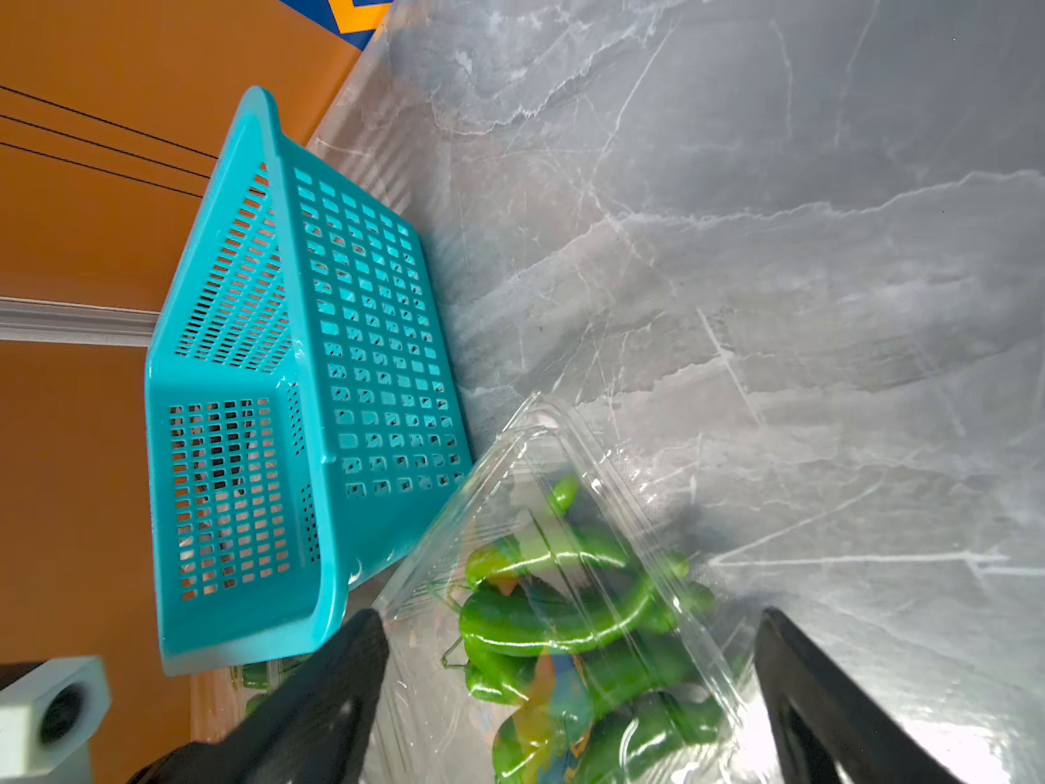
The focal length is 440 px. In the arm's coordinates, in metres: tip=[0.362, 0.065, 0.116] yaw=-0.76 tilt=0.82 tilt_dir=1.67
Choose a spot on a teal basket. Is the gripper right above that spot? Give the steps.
Teal basket: at (312, 453)
Where the gripper would land: (736, 526)
Offset right in the picture ≈ -0.144 m
Offset up in the picture ≈ 0.025 m
Picture right, in the arm's axes = (cos(yaw), sin(yaw)) = (cos(-0.76), sin(-0.76)) = (0.725, -0.689)
Picture up, in the arm's axes = (-sin(yaw), cos(yaw)) = (0.689, 0.725)
Move = offset right × picture right + offset up × picture up = -0.144 × (0.725, -0.689) + 0.025 × (0.689, 0.725) = (-0.087, 0.117) m
Target = tip + move = (0.362, 0.065) + (-0.087, 0.117) = (0.275, 0.182) m
Length of the move = √((-0.087)² + 0.117²) = 0.146 m
Lined up (within 0.02 m)? 0.146 ≥ 0.02, so no
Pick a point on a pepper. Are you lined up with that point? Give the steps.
Pepper: at (626, 749)
Where the gripper would land: (736, 526)
Offset right in the picture ≈ -0.031 m
Offset up in the picture ≈ -0.079 m
Picture right, in the arm's axes = (cos(yaw), sin(yaw)) = (cos(-0.76), sin(-0.76)) = (0.725, -0.689)
Picture up, in the arm's axes = (-sin(yaw), cos(yaw)) = (0.689, 0.725)
Move = offset right × picture right + offset up × picture up = -0.031 × (0.725, -0.689) + (-0.079) × (0.689, 0.725) = (-0.077, -0.036) m
Target = tip + move = (0.362, 0.065) + (-0.077, -0.036) = (0.285, 0.029) m
Length of the move = √((-0.077)² + (-0.036)²) = 0.085 m
Lined up (within 0.02 m)? 0.085 ≥ 0.02, so no
